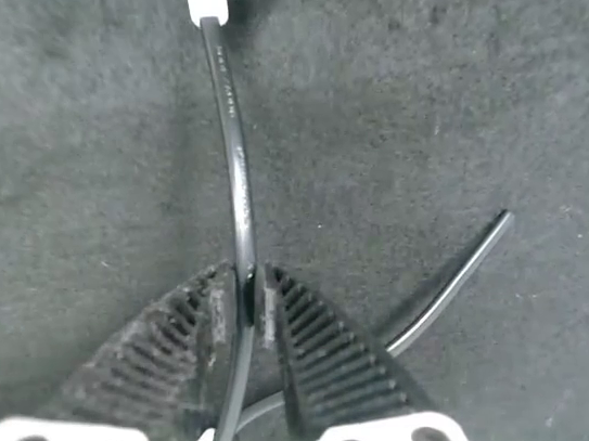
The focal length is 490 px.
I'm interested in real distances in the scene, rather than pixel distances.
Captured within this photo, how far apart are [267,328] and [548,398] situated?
144 millimetres

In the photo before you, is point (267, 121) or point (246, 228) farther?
point (267, 121)

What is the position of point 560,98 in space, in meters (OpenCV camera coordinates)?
(0.094, -0.043, 0.178)

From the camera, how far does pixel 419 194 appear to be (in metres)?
0.176

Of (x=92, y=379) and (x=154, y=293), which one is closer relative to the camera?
(x=92, y=379)

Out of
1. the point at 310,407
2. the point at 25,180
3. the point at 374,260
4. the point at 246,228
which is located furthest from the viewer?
the point at 374,260

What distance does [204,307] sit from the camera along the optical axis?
10.7 cm

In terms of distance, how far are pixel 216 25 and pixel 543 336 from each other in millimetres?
166

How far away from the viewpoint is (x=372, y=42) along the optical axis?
0.163 meters

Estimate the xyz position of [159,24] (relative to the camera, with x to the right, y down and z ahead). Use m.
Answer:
(-0.042, -0.061, 0.150)

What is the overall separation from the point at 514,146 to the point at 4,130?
17.0 centimetres

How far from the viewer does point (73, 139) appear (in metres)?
0.152

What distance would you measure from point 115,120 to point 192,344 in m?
0.088

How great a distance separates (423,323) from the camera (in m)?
0.185

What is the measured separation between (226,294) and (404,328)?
9.3 centimetres

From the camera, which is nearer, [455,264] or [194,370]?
[194,370]

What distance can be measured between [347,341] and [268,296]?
25mm

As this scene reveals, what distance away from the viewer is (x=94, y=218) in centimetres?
15.8

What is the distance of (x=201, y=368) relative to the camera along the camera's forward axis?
9.7 cm

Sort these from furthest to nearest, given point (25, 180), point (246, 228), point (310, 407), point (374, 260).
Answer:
1. point (374, 260)
2. point (25, 180)
3. point (246, 228)
4. point (310, 407)

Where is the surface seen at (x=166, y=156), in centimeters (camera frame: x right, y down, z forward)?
(-4.2, -2.1, 15.8)

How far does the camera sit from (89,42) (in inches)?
5.81

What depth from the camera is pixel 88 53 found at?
0.486ft
